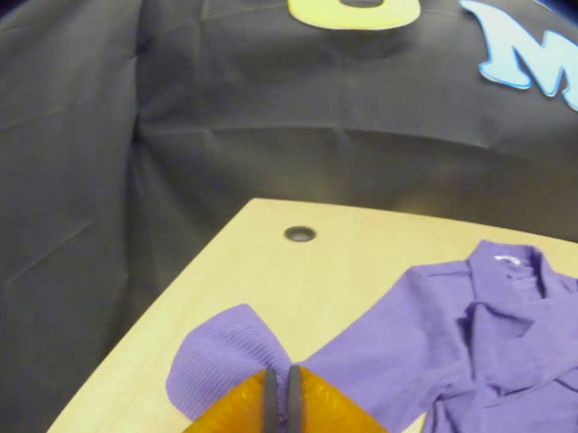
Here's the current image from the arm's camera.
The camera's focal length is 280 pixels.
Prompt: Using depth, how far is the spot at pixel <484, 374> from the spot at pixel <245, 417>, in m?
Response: I'd say 0.231 meters.

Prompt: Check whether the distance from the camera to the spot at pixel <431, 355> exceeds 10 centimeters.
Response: Yes

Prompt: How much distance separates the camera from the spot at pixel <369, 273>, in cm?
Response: It's 36.1 centimeters away.

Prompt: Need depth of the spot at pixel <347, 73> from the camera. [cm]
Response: I'd estimate 51.2 centimeters.

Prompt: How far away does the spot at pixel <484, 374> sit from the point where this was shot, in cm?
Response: 16.6 centimeters from the camera.

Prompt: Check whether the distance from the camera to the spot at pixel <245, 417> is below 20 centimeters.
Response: Yes

